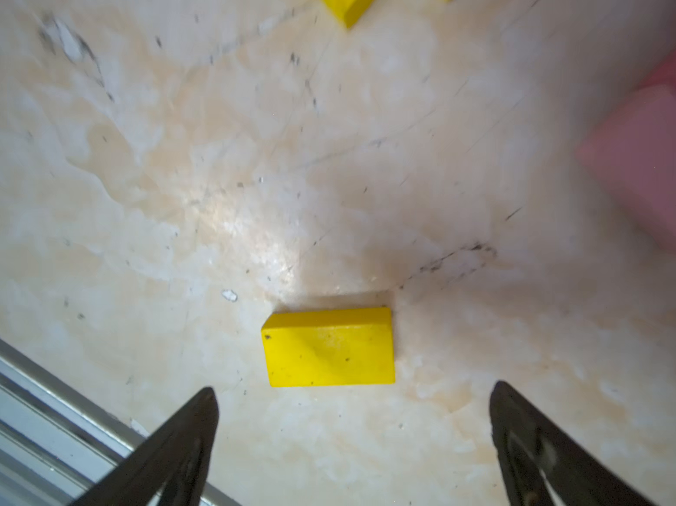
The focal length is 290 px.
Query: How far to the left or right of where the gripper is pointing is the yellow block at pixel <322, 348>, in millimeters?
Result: Laterally, the yellow block at pixel <322, 348> lies away from the gripper tips by 13mm left.
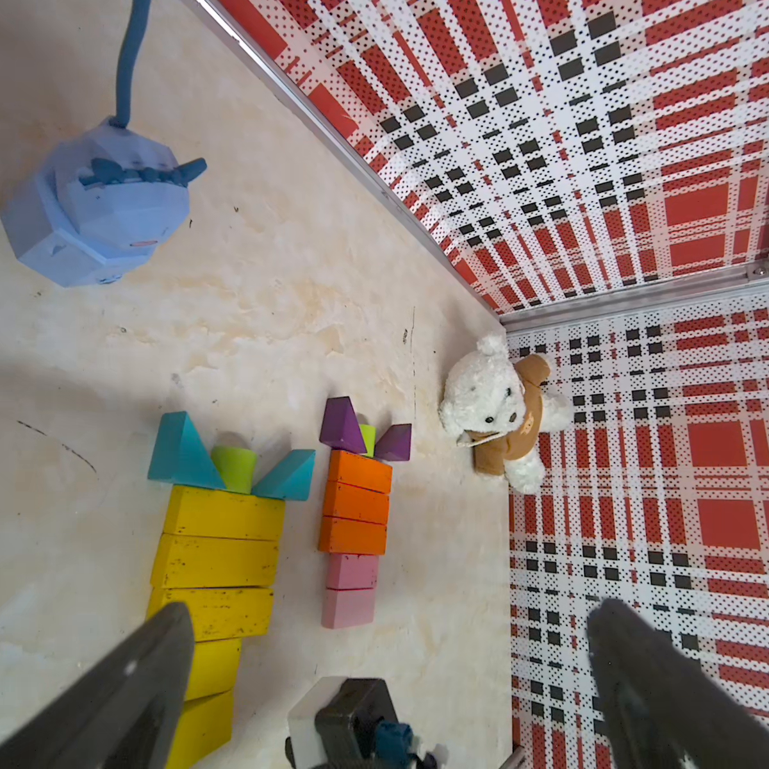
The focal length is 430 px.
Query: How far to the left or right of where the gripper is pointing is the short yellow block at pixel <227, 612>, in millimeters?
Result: Laterally, the short yellow block at pixel <227, 612> lies away from the gripper tips by 115mm left.
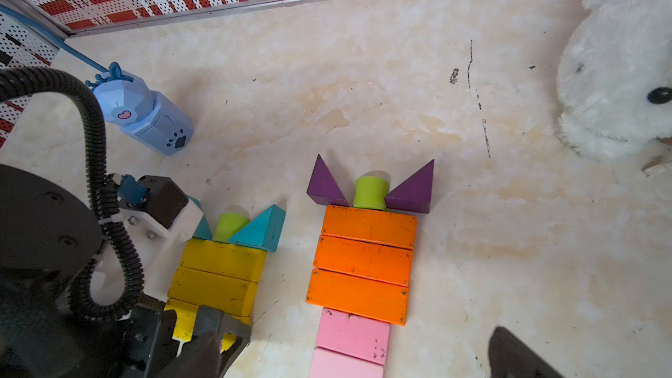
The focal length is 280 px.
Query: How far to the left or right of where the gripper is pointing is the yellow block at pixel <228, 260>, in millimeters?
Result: Laterally, the yellow block at pixel <228, 260> lies away from the gripper tips by 125mm left.
